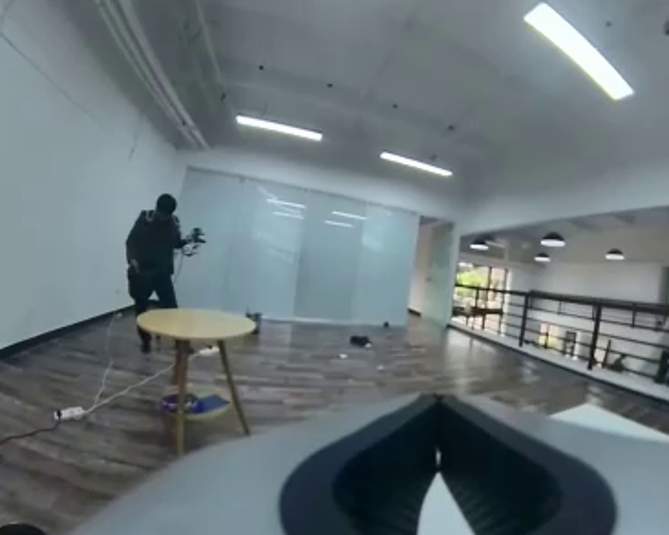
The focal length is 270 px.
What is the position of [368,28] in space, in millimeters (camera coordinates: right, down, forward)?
(174, -2704, 2602)

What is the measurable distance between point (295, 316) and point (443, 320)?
2.993 metres

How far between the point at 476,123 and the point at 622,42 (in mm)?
2636

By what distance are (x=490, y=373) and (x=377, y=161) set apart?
4.309 m

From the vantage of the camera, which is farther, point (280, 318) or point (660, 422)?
point (280, 318)

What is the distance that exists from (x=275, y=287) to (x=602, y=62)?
510.7cm

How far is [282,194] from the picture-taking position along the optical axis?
4984 millimetres

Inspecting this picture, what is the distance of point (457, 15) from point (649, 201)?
296.2cm

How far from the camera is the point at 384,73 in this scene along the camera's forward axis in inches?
130.81

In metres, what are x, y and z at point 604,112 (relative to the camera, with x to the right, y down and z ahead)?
(3.330, -2.173, 2.180)

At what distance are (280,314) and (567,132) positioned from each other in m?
5.503

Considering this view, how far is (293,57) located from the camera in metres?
3.379

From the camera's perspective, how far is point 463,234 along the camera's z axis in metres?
5.360

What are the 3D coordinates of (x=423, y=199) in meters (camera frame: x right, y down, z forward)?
(1.755, -1.415, 5.384)

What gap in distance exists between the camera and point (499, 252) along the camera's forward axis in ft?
16.957

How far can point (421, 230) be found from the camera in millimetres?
6462

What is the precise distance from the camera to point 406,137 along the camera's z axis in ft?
15.459

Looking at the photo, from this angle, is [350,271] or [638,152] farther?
[350,271]

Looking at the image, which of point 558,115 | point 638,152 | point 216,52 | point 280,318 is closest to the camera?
point 638,152

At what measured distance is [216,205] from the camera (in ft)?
15.748

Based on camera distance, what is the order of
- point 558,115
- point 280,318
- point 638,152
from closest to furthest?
point 638,152 < point 558,115 < point 280,318

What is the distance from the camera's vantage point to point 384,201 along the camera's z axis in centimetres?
524.7

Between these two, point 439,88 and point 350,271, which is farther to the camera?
point 350,271
